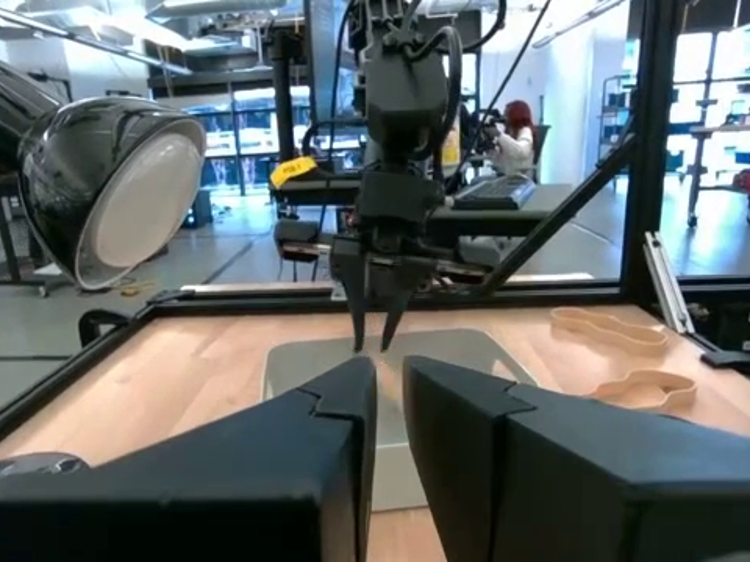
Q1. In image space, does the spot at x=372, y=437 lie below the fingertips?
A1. Yes

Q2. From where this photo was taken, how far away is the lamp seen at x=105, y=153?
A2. About 28.4 centimeters

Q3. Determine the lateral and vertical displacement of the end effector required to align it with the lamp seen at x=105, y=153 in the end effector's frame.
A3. 14.2 centimeters to the left and 2.9 centimeters up

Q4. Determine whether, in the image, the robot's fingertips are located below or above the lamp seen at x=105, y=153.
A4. Below

